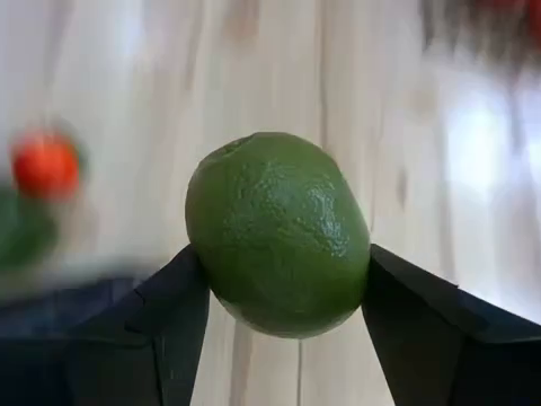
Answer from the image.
How much jaw opening does the green fruit located at (277, 231) require in cm? Format: JSON
Answer: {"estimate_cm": 4.1}
What's the range from the camera to the green fruit located at (277, 231) in cm? Format: JSON
Answer: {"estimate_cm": 8.1}
